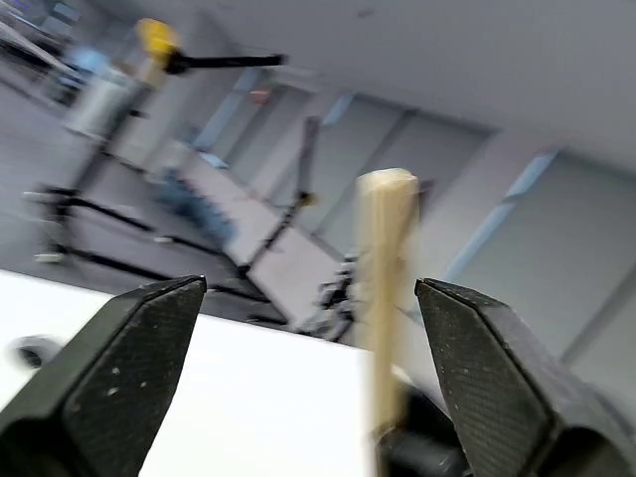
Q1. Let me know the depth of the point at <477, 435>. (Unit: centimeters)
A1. 6.6 centimeters

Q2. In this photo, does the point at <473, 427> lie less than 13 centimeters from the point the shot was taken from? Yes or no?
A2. yes

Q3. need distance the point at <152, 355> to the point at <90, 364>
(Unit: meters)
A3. 0.017 meters

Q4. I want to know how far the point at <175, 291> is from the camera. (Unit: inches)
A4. 3.1 inches

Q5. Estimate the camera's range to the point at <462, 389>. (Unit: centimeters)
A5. 7.2 centimeters

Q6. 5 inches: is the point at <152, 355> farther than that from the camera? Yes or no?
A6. no

